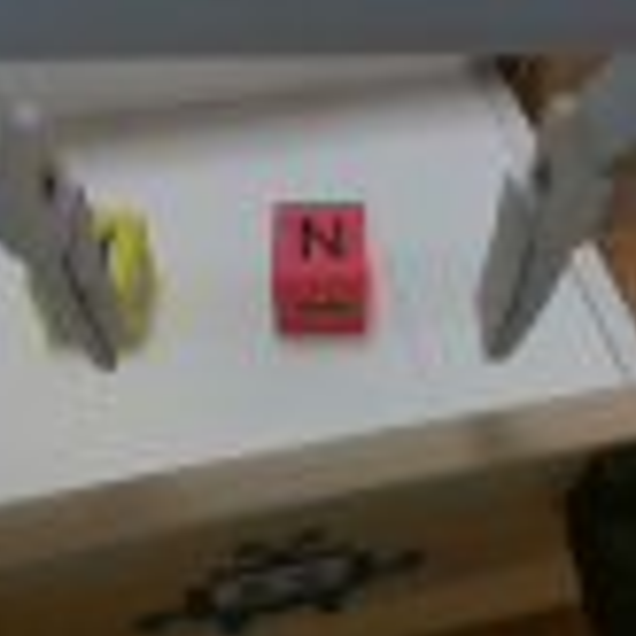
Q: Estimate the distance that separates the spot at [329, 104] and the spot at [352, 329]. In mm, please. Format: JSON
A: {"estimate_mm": 130}
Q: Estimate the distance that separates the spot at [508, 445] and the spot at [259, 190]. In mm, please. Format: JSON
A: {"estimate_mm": 182}
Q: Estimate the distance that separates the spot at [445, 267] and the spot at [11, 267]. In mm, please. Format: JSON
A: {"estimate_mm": 174}
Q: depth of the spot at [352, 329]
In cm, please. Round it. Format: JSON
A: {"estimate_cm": 31}
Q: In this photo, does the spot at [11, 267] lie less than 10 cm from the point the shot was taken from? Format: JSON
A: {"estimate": false}
